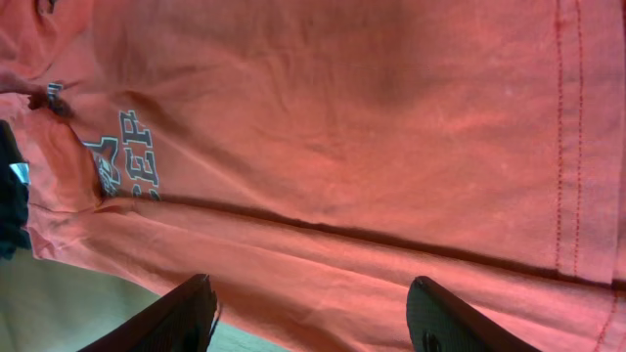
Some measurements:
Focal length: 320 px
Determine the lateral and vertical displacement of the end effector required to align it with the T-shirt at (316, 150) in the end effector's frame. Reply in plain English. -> It needs 0.3 centimetres to the right and 0.1 centimetres up.
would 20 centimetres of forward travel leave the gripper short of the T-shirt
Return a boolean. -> False
